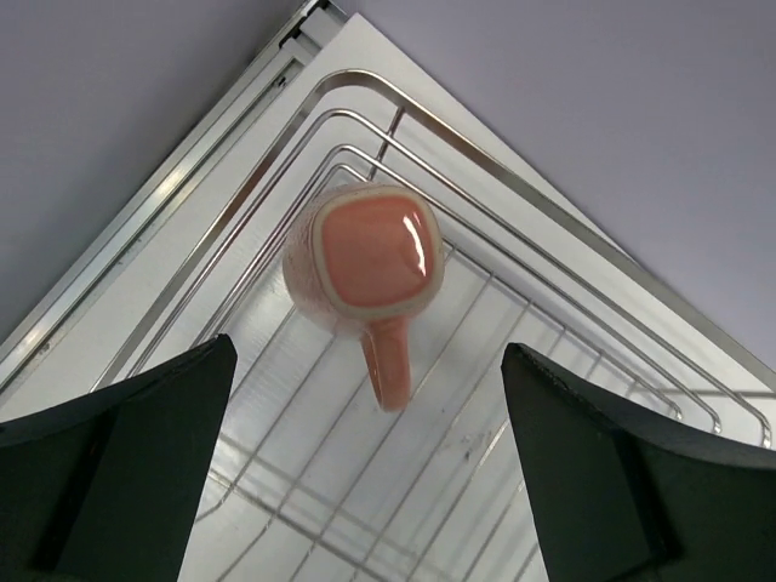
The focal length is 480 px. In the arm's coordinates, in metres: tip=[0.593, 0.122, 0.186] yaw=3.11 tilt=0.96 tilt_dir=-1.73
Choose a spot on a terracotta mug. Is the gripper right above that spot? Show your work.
Terracotta mug: at (361, 260)
Going straight down, the gripper lands at: (334, 338)
Offset right in the image ≈ 0.002 m
Offset up in the image ≈ 0.033 m
Image right, in the arm's axes = (cos(yaw), sin(yaw)) = (cos(3.11), sin(3.11)) = (-1.000, 0.032)
Image up, in the arm's axes = (-sin(yaw), cos(yaw)) = (-0.032, -1.000)
Move = offset right * image right + offset up * image up = 0.002 * (-1.000, 0.032) + 0.033 * (-0.032, -1.000) = (-0.003, -0.033) m
Goal = tip + move = (0.593, 0.122) + (-0.003, -0.033) = (0.590, 0.089) m
Length of the move = sqrt((-0.003)^2 + (-0.033)^2) = 0.033 m
Lined up (within 0.02 m)? 0.033 >= 0.02, so no
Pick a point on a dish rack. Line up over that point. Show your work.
Dish rack: at (330, 488)
Going straight down, the gripper lands at: (334, 338)
Offset right in the image ≈ -0.001 m
Offset up in the image ≈ -0.096 m
Image right, in the arm's axes = (cos(yaw), sin(yaw)) = (cos(3.11), sin(3.11)) = (-1.000, 0.032)
Image up, in the arm's axes = (-sin(yaw), cos(yaw)) = (-0.032, -1.000)
Move = offset right * image right + offset up * image up = -0.001 * (-1.000, 0.032) + (-0.096) * (-0.032, -1.000) = (0.004, 0.096) m
Goal = tip + move = (0.593, 0.122) + (0.004, 0.096) = (0.597, 0.218) m
Length of the move = sqrt(0.004^2 + 0.096^2) = 0.096 m
Lined up already (within 0.02 m)? 0.096 >= 0.02, so no
